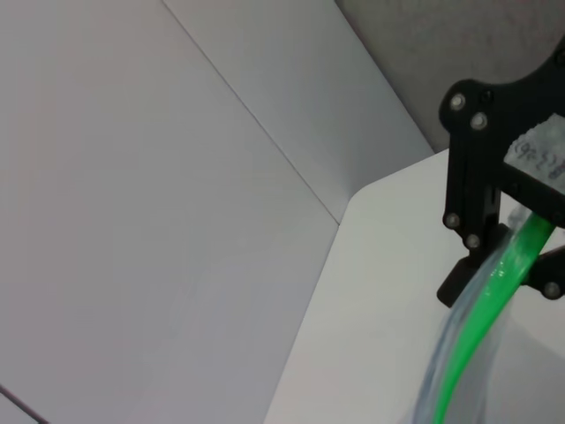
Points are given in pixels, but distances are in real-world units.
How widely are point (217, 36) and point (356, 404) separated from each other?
418 mm

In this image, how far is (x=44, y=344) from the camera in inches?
14.43

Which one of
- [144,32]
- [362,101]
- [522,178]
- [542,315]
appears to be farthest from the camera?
[362,101]

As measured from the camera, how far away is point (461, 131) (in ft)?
0.515

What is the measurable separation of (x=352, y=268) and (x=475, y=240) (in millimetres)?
426

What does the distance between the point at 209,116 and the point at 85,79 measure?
0.458 ft

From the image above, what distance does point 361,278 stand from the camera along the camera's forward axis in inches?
21.90

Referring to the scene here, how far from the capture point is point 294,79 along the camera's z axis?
711mm

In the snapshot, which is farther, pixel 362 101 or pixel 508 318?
pixel 362 101

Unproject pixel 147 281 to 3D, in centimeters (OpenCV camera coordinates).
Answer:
(-10.6, 5.5, 44.3)

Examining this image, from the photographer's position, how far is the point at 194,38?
22.77 inches

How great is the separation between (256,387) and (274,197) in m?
0.208

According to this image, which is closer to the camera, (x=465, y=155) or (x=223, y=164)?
(x=465, y=155)

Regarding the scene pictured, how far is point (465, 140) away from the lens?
0.157m

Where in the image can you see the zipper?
(476, 329)

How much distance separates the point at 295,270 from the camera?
1.949ft

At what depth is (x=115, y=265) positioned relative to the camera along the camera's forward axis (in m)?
0.425

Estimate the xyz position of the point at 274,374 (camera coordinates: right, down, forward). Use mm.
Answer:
(-2, 156, 522)
